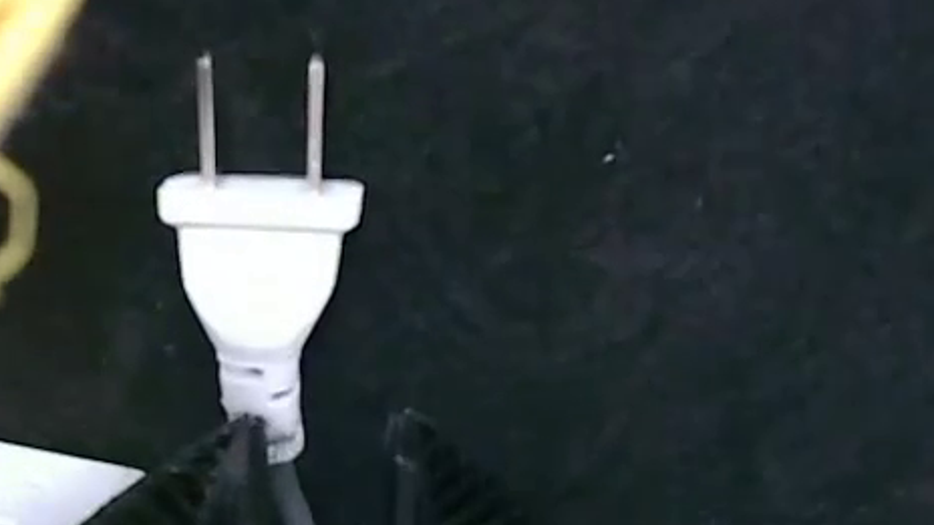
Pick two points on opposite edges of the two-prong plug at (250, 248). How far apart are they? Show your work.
Real span ≈ 2.1 cm
Opposite edges: (173, 229), (339, 270)
Span in the image = √((339 − 173)² + (270 − 229)²) = 171 px
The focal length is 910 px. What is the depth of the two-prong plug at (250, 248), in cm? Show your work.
Distance = focal length × real span / span in the image = 910 × 2.1 / 171 = 11.2 cm
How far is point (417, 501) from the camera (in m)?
0.112
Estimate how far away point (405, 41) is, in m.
0.109
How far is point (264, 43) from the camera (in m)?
0.109
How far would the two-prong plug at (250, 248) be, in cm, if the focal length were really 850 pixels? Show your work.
Distance = focal length × real span / span in the image = 850 × 2.1 / 171 = 10.4 cm
